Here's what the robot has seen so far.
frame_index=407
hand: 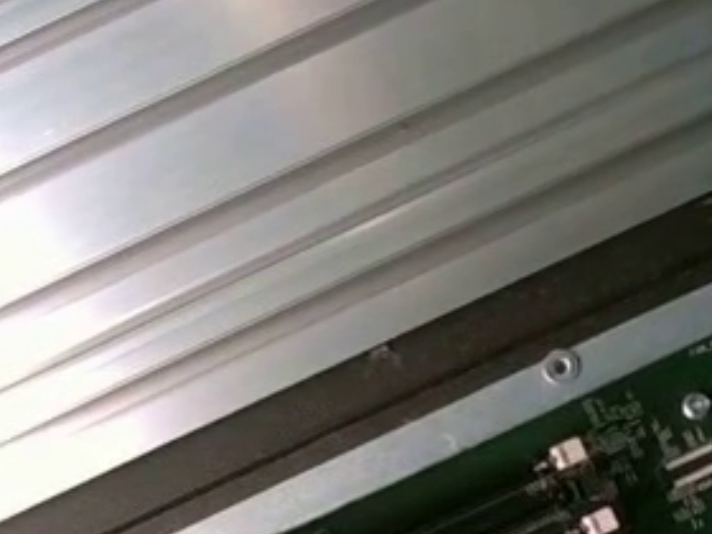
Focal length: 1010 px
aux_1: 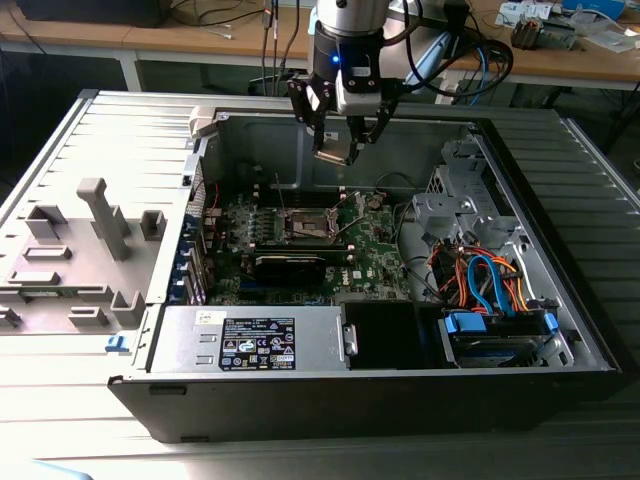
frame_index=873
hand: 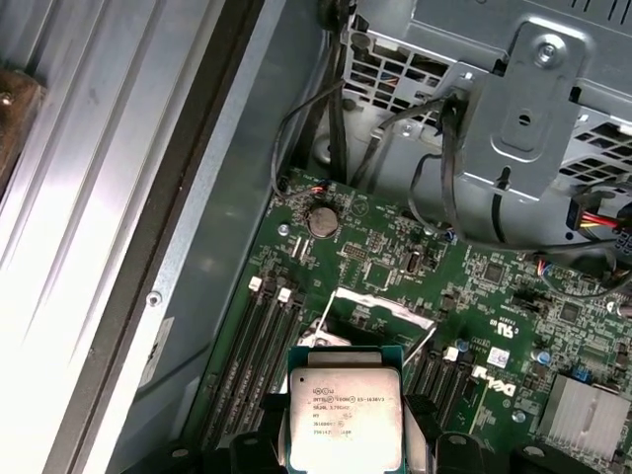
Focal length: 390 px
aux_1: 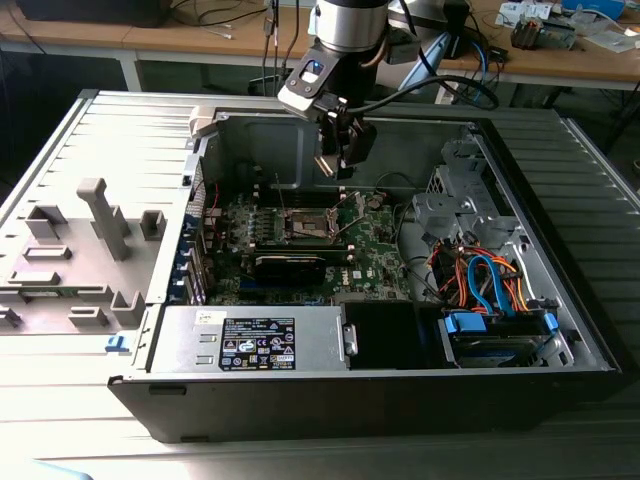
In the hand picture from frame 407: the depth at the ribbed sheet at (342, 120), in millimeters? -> 325
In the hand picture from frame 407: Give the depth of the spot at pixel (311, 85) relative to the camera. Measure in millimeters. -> 329
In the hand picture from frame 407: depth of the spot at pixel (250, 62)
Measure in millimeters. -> 334
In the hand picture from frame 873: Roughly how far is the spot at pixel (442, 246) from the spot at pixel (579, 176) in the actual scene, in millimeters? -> 107
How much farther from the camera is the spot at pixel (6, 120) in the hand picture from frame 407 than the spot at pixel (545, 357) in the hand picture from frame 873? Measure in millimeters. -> 88
